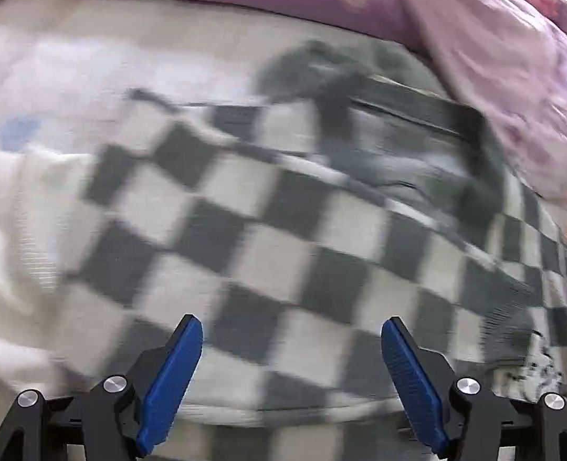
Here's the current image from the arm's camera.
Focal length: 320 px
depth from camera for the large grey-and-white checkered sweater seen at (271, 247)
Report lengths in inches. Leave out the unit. 8.9
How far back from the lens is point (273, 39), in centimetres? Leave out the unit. 35.4
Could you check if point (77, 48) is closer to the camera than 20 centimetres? No
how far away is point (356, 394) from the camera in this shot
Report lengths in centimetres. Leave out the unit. 20.0
